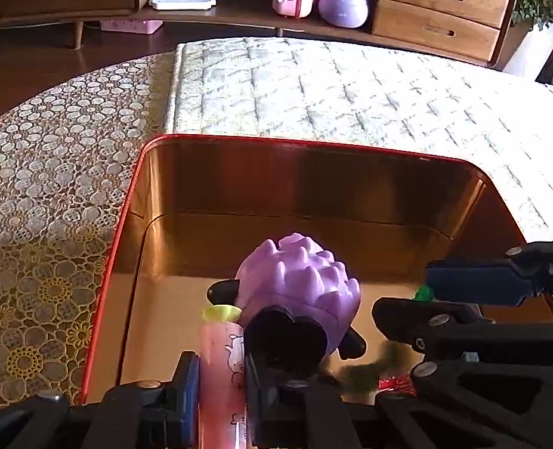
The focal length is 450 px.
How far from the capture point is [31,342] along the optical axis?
0.623 feet

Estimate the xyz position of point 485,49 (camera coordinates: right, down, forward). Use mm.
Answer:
(816, -674, 1495)

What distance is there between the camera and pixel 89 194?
271 millimetres

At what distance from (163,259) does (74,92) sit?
9.03 inches

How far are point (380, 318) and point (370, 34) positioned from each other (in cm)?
153.3

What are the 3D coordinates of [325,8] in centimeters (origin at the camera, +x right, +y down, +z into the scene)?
(19.3, -77.4, 147.1)

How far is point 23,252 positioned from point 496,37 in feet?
5.722

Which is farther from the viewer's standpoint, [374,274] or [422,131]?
[422,131]

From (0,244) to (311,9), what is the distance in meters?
1.561

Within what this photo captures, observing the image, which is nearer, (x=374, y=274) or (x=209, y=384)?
(x=209, y=384)

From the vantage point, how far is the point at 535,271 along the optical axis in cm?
14.7

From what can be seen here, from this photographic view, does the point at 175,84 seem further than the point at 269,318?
Yes

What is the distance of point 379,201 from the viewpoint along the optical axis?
248 mm

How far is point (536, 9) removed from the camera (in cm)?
135.8

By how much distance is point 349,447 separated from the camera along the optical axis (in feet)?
0.239

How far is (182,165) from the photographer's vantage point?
0.222 m

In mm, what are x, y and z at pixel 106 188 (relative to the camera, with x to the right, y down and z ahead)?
(-110, -25, 277)

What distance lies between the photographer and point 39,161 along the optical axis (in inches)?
11.46

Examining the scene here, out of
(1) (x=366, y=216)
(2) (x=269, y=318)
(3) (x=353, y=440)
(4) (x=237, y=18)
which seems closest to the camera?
(3) (x=353, y=440)

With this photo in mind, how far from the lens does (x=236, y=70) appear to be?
0.386 m

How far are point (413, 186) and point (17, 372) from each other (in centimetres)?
22.6

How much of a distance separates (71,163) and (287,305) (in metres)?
0.210

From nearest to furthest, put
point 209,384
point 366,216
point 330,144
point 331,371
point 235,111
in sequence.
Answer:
point 209,384 < point 331,371 < point 330,144 < point 366,216 < point 235,111
